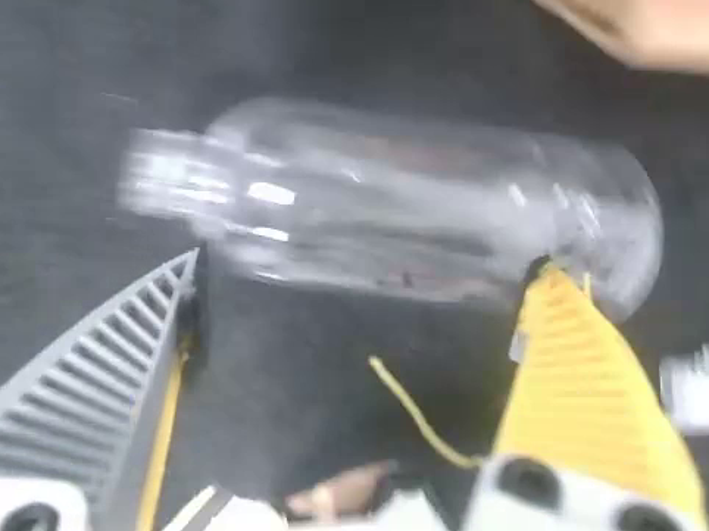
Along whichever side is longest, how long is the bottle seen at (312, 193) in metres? 0.146 meters
